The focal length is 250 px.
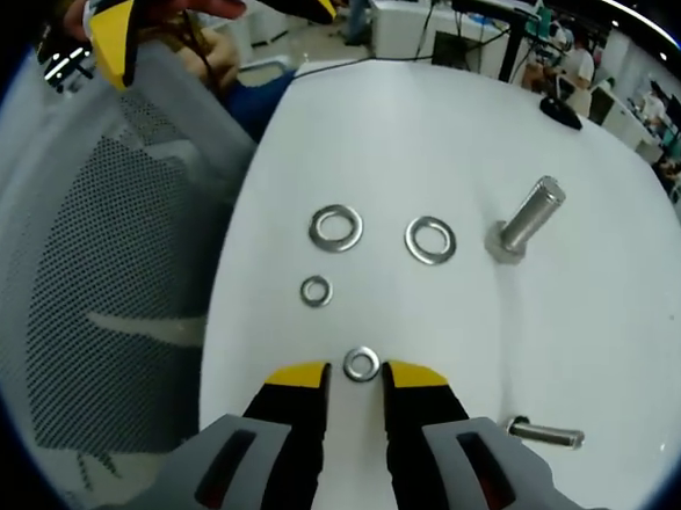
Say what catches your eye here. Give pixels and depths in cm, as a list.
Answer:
- small washer (362,365): 12.3 cm

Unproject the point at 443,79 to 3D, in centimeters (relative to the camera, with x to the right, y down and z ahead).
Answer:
(15.8, -27.4, 28.5)

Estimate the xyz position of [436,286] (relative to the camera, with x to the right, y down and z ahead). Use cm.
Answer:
(5.8, 1.9, 14.1)

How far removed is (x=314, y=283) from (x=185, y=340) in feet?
0.40

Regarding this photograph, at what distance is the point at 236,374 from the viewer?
0.12m

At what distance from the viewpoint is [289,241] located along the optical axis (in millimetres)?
161

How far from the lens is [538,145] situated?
0.688ft

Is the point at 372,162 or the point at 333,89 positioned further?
the point at 333,89

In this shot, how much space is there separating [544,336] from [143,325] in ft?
0.91

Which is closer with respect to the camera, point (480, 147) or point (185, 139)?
point (185, 139)

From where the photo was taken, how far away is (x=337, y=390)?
11.7 centimetres

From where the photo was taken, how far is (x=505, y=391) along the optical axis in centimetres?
10.6

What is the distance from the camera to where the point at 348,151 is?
0.660 feet

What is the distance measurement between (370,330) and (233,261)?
101 mm

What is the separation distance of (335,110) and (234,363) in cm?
25.5

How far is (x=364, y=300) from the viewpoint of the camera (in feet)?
0.46

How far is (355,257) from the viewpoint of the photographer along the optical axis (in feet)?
0.50

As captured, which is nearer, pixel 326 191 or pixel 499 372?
pixel 499 372
